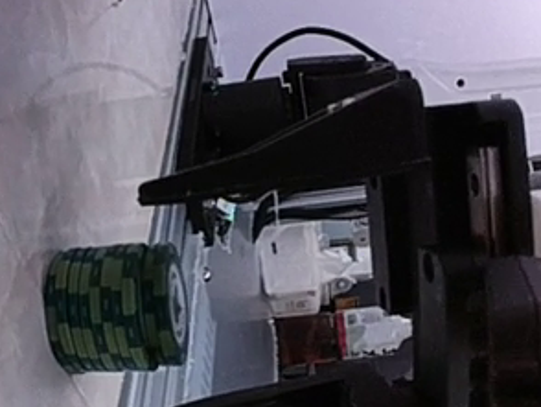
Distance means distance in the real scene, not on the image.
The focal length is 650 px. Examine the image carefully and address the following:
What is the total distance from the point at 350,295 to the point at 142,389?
2.202ft

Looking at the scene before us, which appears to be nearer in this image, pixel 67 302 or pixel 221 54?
pixel 67 302

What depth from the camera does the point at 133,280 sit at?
0.593 ft

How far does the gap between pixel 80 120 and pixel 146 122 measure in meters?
0.102

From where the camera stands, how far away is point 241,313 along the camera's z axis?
1.942 ft

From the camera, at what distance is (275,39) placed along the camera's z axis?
679mm

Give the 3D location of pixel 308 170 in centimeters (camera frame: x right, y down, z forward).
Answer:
(0.9, -0.8, 15.9)

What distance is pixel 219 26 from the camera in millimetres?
664

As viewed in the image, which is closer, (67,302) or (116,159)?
(67,302)

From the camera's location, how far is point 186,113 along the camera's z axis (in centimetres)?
44.3

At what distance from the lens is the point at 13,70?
0.177 meters

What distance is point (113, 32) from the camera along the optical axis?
0.289m

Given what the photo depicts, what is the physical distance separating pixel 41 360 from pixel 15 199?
0.047 m

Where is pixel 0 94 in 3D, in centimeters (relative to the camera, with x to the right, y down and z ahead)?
(-7.4, -3.0, 16.7)

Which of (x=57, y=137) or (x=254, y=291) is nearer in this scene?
(x=57, y=137)

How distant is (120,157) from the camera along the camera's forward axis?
27.9cm

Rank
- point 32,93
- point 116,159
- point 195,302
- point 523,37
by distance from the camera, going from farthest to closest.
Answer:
point 523,37 → point 195,302 → point 116,159 → point 32,93

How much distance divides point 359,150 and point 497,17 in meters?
0.589

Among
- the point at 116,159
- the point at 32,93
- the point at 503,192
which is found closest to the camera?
the point at 503,192

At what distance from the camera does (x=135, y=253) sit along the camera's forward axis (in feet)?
0.616

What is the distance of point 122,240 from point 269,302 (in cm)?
63.5

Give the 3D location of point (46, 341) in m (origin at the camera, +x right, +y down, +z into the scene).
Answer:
(-0.065, 0.041, 0.180)

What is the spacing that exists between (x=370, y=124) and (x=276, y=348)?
810mm
